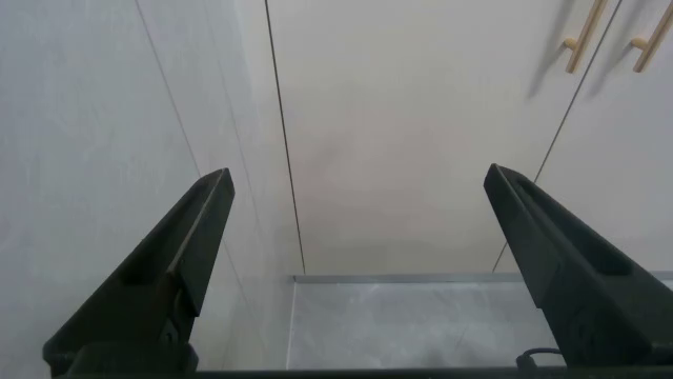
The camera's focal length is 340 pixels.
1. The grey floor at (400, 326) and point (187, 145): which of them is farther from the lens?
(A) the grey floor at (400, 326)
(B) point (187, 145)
(A)
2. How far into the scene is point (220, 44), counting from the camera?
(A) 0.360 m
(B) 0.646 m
(A)
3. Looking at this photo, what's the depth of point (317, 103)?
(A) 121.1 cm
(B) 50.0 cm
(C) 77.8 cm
(B)
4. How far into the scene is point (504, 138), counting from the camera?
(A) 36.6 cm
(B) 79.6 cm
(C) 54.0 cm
(C)
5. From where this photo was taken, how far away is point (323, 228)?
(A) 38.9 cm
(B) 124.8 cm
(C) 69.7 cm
(C)
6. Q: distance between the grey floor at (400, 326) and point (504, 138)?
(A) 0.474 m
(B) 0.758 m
(A)
